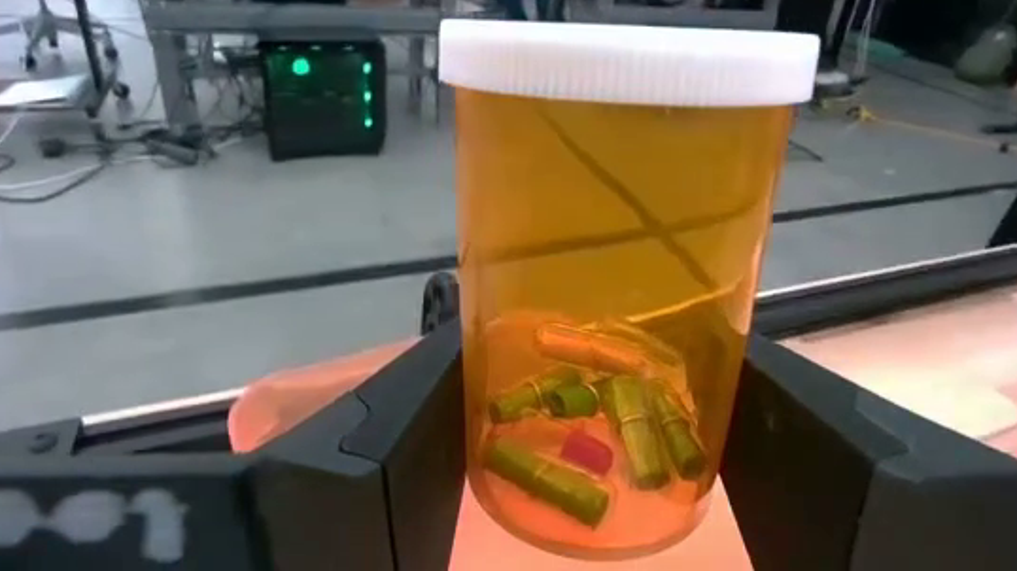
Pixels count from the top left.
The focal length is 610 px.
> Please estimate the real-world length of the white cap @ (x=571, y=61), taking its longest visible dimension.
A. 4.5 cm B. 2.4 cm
A
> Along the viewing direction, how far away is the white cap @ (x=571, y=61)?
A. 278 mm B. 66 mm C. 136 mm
B
